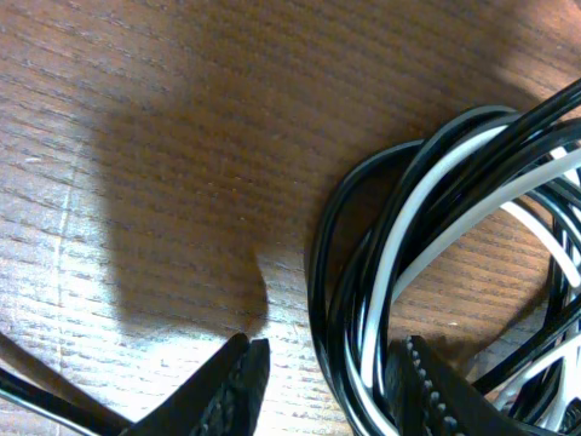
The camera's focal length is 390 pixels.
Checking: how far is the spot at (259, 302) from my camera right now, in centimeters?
~10 centimeters
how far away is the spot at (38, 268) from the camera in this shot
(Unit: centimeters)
~9 centimeters
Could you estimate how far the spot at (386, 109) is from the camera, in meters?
~0.09 meters
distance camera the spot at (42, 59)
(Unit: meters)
~0.08 meters
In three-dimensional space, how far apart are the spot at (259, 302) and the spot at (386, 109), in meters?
~0.06 meters
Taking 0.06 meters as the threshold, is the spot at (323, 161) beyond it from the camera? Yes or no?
yes
